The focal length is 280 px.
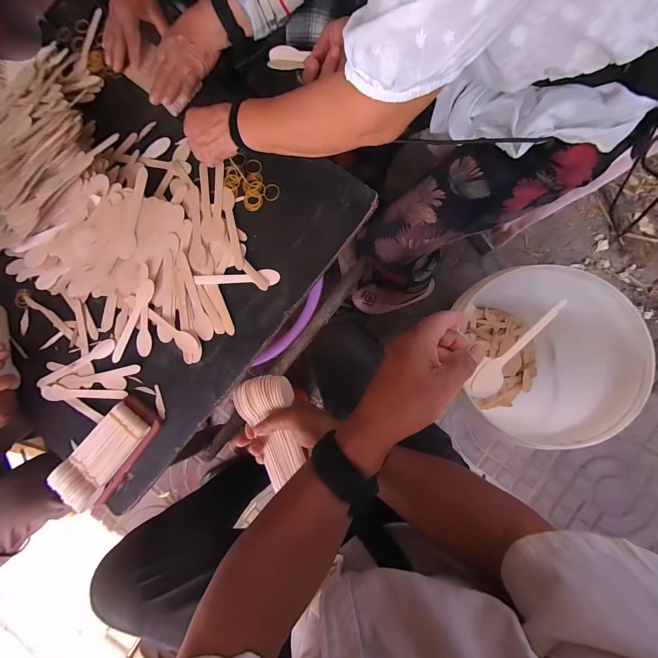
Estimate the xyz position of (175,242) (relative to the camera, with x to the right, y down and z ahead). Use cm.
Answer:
(-26.9, -15.1, 49.3)

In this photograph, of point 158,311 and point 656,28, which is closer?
point 656,28

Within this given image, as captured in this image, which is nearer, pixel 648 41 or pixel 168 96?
pixel 648 41

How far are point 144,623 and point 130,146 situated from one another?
0.806m

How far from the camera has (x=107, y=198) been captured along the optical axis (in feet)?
1.601

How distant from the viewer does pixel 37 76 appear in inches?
23.15

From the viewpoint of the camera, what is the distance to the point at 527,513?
0.264 m

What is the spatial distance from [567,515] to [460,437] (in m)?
0.342

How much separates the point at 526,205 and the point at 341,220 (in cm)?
30.4

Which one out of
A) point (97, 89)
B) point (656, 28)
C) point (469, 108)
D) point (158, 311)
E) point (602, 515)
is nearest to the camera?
point (656, 28)

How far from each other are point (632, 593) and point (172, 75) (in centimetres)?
85.0

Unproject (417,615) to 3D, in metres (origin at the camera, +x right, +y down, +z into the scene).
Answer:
(0.071, 0.228, 0.224)

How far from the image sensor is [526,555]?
24.1 centimetres

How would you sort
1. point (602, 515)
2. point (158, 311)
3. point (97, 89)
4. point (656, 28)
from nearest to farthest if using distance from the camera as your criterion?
point (656, 28), point (158, 311), point (97, 89), point (602, 515)

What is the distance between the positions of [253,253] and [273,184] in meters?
0.130

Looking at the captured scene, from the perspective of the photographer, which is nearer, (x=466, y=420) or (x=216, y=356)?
(x=216, y=356)

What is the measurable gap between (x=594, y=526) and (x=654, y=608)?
86.5 cm

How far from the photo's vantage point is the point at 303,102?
0.325 metres

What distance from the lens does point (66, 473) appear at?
463 mm

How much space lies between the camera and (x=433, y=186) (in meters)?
0.440

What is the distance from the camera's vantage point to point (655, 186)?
0.838 metres

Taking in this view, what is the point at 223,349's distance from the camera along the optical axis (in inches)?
18.87

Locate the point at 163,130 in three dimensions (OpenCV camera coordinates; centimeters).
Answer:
(-33.0, -39.6, 56.3)
